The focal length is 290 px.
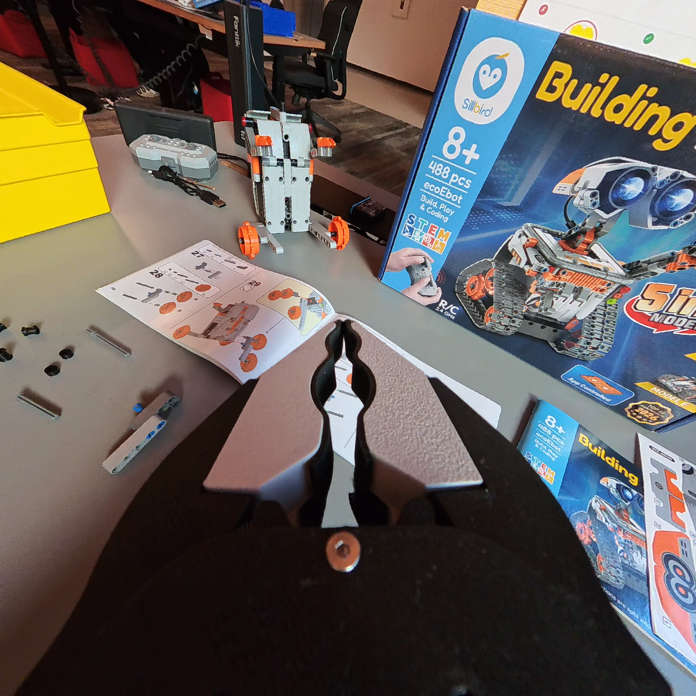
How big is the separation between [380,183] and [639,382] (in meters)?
2.611

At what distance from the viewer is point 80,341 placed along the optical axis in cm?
23.4

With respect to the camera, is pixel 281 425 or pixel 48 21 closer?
pixel 281 425

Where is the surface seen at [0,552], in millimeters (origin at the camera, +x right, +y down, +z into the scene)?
(-177, 105, 149)

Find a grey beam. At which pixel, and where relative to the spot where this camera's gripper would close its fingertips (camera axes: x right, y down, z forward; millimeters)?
(139, 438), offset (-131, 71, 33)

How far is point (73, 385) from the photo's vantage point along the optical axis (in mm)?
210

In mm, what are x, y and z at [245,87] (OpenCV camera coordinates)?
(-168, -428, 479)

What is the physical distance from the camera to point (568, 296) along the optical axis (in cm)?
25.2

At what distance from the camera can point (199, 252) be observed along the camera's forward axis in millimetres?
327

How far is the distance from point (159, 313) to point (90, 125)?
2.917 m

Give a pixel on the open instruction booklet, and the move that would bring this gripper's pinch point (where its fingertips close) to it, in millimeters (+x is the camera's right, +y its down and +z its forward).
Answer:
[211, 301], offset (-130, -32, 127)

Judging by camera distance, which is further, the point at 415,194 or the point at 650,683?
the point at 415,194

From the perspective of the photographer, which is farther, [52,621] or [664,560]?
[664,560]

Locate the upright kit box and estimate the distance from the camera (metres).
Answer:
(546,211), 0.227 metres

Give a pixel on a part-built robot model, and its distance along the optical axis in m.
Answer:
[286,181], 0.335 m

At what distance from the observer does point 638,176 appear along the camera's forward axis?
19.0 centimetres

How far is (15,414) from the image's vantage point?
0.191 meters

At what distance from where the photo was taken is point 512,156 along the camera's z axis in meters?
0.220

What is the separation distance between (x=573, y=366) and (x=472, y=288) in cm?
12.4

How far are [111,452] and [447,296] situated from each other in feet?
1.038

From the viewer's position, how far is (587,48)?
17.3 cm
